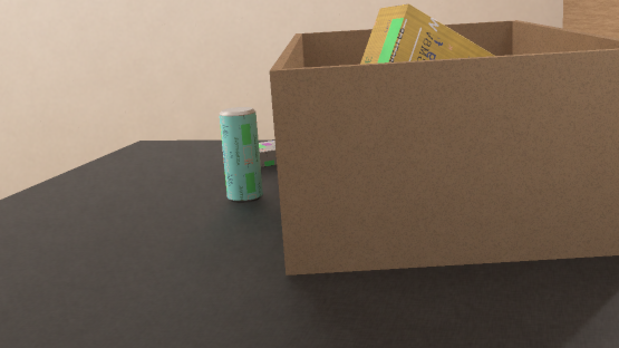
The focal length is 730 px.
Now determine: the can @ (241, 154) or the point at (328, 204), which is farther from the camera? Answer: the can @ (241, 154)
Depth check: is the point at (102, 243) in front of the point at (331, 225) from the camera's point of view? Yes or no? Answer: no
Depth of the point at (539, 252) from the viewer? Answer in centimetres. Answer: about 78.0cm
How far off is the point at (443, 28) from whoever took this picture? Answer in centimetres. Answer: about 88.8cm
